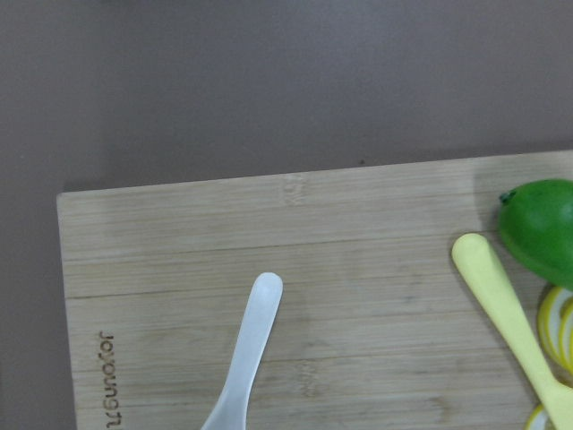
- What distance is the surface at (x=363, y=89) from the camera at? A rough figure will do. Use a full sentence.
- The camera is separated from the surface at (x=363, y=89) by 0.25 meters.
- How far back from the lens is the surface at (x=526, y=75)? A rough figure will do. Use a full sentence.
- The camera sees the surface at (x=526, y=75) at a depth of 0.24 meters.
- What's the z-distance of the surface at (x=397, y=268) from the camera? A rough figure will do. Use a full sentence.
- In camera coordinates, the surface at (x=397, y=268) has a depth of 0.24 meters.
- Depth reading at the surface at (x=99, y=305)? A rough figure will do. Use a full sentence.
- The surface at (x=99, y=305) sits 0.25 meters from the camera.
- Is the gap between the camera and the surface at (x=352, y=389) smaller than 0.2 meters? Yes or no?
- no
